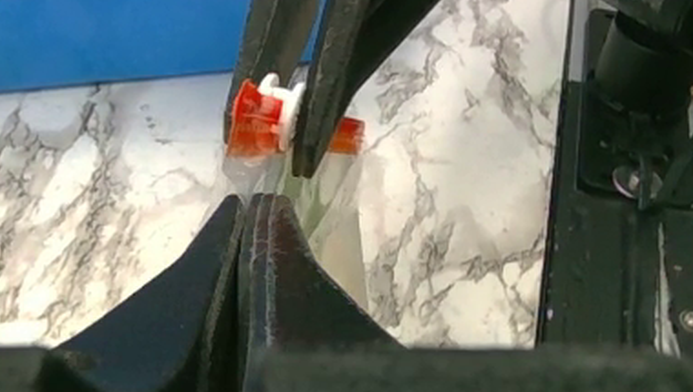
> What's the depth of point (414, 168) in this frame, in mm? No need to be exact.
511
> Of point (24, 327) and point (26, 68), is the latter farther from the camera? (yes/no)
Yes.
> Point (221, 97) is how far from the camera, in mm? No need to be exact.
542
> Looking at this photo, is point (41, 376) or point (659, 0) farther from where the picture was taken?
point (659, 0)
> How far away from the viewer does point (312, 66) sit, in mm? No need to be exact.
172
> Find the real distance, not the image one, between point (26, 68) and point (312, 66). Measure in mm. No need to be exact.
398
